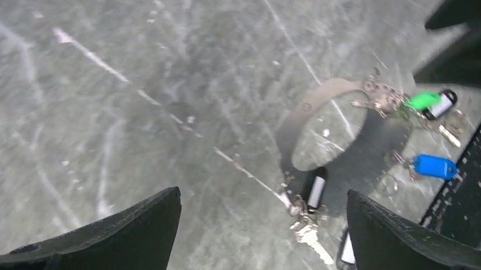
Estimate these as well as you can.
fingertips → the blue plastic key tag near x=431, y=166:
24.6 cm
the green tag near x=425, y=100 lateral offset:
16.6 cm to the right
